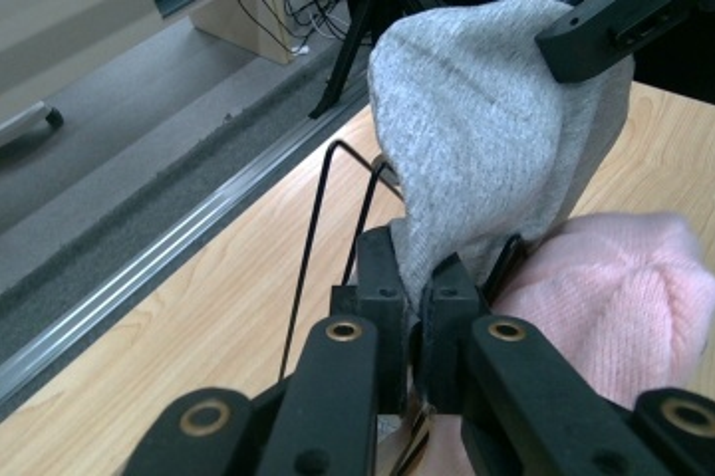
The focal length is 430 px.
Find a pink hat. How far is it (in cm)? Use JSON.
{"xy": [620, 298], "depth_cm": 12.2}
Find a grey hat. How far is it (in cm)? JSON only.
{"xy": [471, 127], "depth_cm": 9.9}
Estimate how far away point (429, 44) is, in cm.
9.9
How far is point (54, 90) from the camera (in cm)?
106.5
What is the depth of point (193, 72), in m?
1.610
